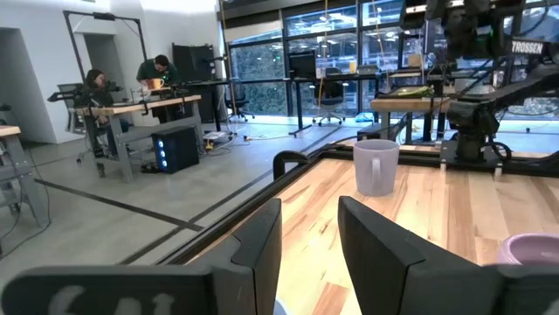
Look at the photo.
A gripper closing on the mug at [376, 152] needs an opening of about 7.8 centimetres.
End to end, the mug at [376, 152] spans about 12.5 centimetres.
